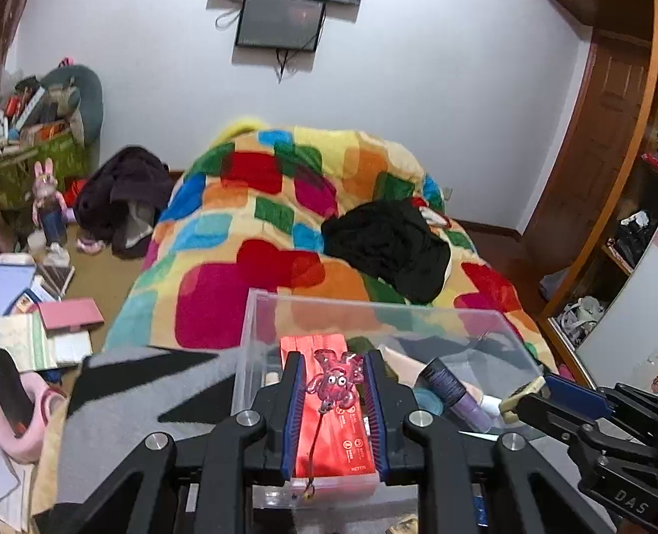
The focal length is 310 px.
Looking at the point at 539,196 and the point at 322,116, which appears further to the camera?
the point at 539,196

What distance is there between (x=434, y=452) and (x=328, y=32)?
67.35 inches

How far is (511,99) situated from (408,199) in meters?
1.501

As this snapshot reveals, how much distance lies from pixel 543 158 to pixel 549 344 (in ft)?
4.987

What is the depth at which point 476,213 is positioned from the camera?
2160 mm

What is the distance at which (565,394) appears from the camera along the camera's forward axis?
14.4cm

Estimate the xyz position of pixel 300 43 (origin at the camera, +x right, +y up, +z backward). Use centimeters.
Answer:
(-14.4, 109.3, -119.3)

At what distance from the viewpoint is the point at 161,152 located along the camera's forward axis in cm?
145.2

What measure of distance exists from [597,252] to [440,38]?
141.1 cm

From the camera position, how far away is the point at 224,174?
708mm

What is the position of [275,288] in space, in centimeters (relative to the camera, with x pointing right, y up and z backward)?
(-8.3, -3.3, -47.2)

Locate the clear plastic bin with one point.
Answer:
(386, 321)

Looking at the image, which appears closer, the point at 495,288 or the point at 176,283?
the point at 176,283

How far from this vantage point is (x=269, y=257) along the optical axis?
524 mm

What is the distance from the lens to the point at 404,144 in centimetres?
172.1

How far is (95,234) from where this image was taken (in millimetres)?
717

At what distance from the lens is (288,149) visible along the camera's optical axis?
2.626 ft

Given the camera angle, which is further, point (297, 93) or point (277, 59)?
point (297, 93)
